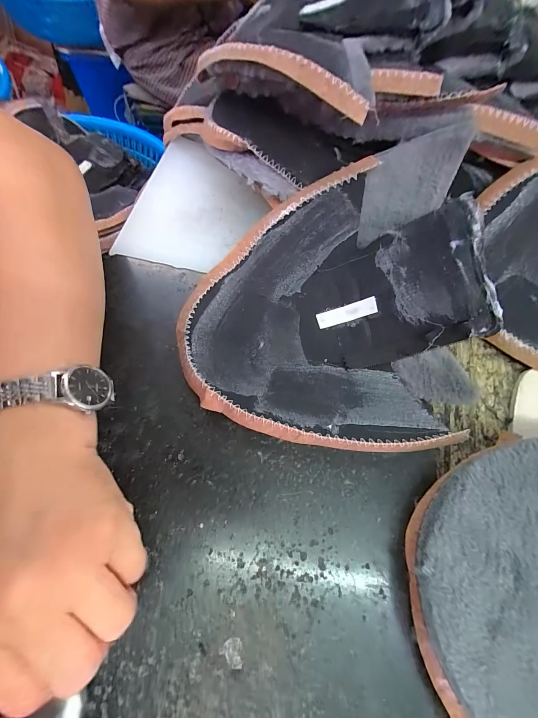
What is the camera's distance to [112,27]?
78.0 cm

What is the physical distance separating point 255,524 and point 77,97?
212.0cm

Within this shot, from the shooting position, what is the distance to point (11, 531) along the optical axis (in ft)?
0.38

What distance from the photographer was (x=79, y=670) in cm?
11.3

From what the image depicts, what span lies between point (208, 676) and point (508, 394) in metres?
0.32

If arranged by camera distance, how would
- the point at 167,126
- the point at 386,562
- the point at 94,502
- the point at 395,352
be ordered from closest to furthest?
the point at 94,502, the point at 386,562, the point at 395,352, the point at 167,126

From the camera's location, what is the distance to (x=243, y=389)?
8.08 inches

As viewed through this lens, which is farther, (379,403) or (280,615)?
(379,403)

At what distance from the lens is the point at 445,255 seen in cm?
19.4

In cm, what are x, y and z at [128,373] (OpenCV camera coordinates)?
(-10.9, 1.1, 21.9)

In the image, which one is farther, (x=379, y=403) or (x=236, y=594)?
(x=379, y=403)

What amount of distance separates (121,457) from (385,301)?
0.736ft

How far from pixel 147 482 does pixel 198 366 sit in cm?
8.6

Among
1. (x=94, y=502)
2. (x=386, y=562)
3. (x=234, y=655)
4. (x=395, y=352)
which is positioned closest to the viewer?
(x=94, y=502)

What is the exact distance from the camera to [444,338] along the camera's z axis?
0.21m

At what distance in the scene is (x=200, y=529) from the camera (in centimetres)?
18.3

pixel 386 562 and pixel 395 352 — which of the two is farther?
pixel 395 352

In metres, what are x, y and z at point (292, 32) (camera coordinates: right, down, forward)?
(0.020, -0.280, 0.241)

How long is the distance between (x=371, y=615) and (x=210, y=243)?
319mm

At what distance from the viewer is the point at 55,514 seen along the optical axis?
4.92 inches

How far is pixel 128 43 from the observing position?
78.9 cm

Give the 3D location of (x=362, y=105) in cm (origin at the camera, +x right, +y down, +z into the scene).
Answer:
(6.8, -18.3, 20.3)

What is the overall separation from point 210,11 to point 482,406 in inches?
44.11
